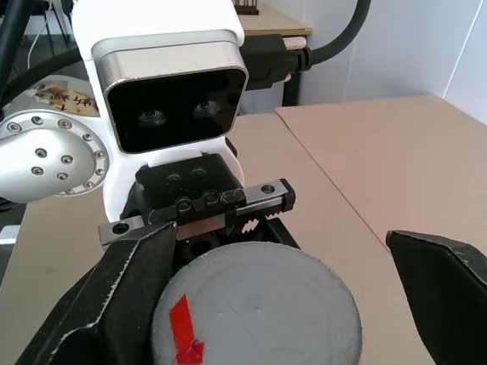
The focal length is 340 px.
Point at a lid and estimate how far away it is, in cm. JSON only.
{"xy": [259, 320], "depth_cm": 7.1}
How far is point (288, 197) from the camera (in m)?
0.141
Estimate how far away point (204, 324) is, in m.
0.070
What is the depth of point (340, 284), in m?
0.093
